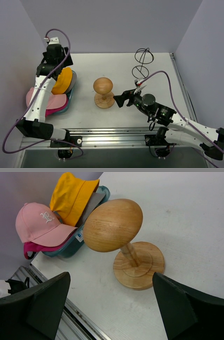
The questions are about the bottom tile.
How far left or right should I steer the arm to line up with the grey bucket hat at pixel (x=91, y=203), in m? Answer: Left by 0.067m.
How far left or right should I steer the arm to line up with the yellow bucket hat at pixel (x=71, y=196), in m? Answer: Left by 0.140m.
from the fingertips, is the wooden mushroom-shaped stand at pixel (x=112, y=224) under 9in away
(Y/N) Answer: Y.
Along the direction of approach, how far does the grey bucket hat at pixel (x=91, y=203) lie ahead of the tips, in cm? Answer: 38.2cm.
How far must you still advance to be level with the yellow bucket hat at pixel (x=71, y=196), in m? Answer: 0.403m.
